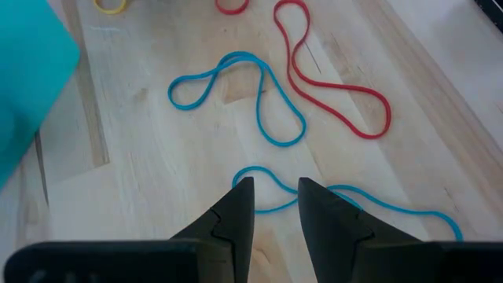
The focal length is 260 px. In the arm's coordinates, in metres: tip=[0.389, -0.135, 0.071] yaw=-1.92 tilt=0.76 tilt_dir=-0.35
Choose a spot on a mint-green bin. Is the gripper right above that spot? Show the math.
Mint-green bin: at (39, 48)
Spot straight below the gripper: (270, 209)
Gap right in the picture ~ -0.149 m
Gap up in the picture ~ 0.096 m
Picture right, in the arm's axes = (cos(yaw), sin(yaw)) = (cos(-1.92), sin(-1.92)) = (-0.342, -0.940)
Picture up, in the arm's axes = (-sin(yaw), cos(yaw)) = (0.940, -0.342)
Move = gap right * picture right + gap up * picture up = -0.149 * (-0.342, -0.940) + 0.096 * (0.940, -0.342) = (0.141, 0.107) m
Target = tip + move = (0.389, -0.135) + (0.141, 0.107) = (0.530, -0.028) m
Length of the move = sqrt(0.141**2 + 0.107**2) = 0.177 m
Lined up (within 0.02 m)? 0.177 >= 0.02, so no
